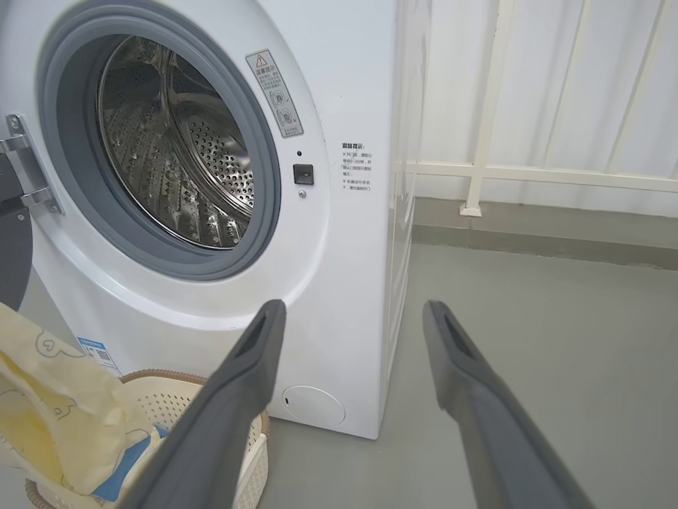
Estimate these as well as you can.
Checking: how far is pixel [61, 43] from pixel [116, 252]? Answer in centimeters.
27.2
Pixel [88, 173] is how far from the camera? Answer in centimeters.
47.7
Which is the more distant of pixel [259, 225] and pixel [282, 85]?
pixel [259, 225]
